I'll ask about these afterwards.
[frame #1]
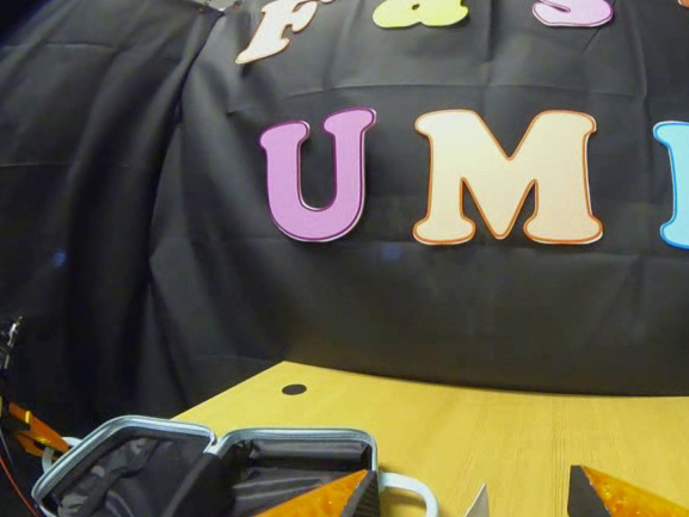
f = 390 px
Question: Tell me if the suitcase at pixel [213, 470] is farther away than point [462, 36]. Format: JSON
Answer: {"value": false}

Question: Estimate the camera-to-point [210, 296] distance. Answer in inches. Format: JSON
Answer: {"value_in": 42.7}

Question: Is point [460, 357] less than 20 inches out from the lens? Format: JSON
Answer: {"value": false}

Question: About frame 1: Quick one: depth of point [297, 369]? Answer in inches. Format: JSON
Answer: {"value_in": 37.6}

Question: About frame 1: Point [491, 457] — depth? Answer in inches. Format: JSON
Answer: {"value_in": 19.2}

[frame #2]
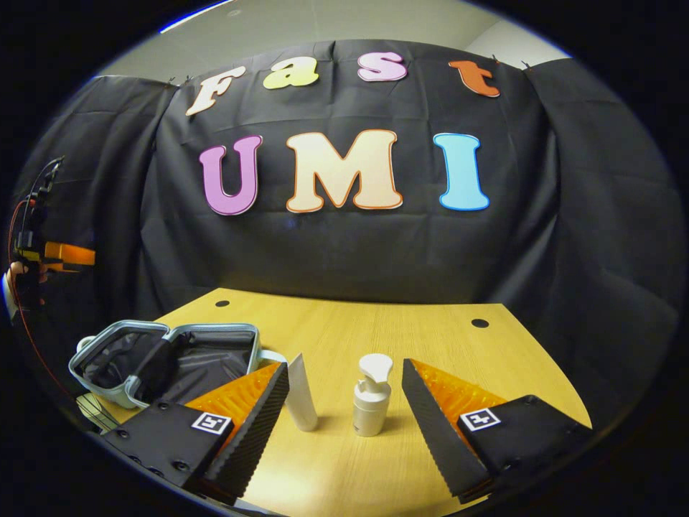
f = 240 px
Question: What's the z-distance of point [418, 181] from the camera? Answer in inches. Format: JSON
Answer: {"value_in": 27.6}

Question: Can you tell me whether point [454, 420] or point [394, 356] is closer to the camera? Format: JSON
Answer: {"value": "point [454, 420]"}

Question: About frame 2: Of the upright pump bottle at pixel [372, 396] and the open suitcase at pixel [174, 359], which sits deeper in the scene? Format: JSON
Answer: {"value": "open suitcase"}

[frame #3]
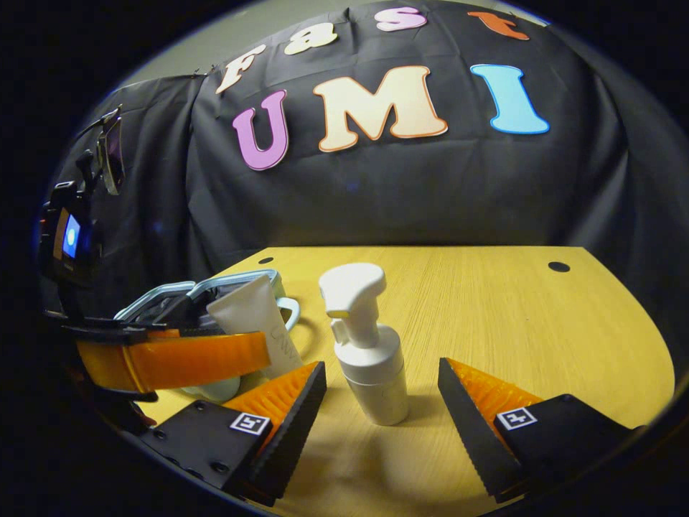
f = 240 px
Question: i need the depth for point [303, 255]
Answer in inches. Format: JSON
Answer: {"value_in": 30.6}

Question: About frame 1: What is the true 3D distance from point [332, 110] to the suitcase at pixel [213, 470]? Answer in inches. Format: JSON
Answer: {"value_in": 34.1}

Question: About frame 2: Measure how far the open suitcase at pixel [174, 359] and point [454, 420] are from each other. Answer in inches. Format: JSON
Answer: {"value_in": 22.8}

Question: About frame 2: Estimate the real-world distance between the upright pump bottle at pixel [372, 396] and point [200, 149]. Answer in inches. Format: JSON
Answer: {"value_in": 44.6}

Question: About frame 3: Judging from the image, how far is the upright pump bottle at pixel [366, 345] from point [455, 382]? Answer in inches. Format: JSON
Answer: {"value_in": 2.4}

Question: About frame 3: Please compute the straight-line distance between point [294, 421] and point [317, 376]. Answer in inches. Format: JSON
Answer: {"value_in": 1.9}

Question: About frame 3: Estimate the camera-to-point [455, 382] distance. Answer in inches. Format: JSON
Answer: {"value_in": 3.9}

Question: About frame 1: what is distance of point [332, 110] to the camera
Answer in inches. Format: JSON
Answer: {"value_in": 35.2}

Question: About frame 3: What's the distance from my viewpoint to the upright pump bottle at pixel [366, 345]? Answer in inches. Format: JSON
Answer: {"value_in": 5.2}

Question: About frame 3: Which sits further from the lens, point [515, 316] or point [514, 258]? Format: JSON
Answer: {"value": "point [514, 258]"}

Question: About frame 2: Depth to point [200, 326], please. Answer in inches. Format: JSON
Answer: {"value_in": 18.6}

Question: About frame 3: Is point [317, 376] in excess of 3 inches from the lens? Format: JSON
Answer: {"value": true}

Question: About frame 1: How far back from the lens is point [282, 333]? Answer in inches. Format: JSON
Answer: {"value_in": 38.9}

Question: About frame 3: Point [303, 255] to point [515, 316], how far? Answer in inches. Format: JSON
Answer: {"value_in": 25.7}

